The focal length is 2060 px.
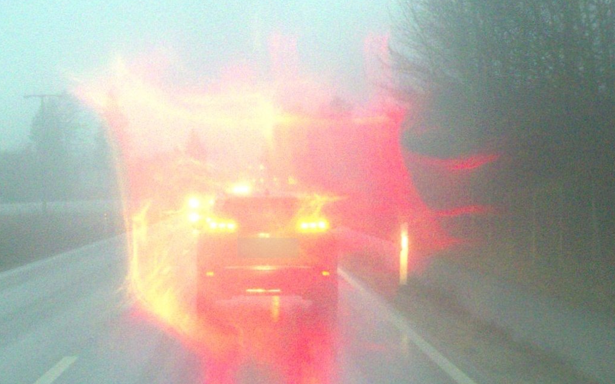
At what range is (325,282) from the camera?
24.4 meters

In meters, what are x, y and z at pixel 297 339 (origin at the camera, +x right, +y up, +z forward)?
(-0.12, -1.75, 24.48)

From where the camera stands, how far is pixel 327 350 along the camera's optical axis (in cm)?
2431

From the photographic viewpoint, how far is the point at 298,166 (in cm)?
2457

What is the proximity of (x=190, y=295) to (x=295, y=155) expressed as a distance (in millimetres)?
2076

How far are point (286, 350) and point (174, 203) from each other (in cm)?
218

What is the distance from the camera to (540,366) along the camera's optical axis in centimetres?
1870

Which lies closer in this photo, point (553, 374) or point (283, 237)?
point (553, 374)

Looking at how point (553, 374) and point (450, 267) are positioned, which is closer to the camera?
point (553, 374)

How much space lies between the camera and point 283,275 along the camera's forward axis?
24382 mm

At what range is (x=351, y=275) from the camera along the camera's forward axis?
2443cm

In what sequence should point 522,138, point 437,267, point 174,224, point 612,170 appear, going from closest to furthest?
point 174,224 → point 437,267 → point 612,170 → point 522,138

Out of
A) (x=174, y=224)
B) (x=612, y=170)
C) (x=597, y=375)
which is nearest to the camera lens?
(x=597, y=375)

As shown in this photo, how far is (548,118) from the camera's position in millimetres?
55886

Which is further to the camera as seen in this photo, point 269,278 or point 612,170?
point 612,170

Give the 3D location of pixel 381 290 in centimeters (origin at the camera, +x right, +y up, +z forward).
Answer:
(87, -116, 2446)

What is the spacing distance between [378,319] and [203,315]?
2.07 metres

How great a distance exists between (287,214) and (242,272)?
0.87m

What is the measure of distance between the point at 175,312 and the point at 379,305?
2414mm

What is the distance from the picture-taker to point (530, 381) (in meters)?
17.2

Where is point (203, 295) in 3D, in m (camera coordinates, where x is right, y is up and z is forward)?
(-1.23, -1.22, 24.30)

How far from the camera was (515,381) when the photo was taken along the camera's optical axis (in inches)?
698

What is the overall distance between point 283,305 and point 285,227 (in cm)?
93
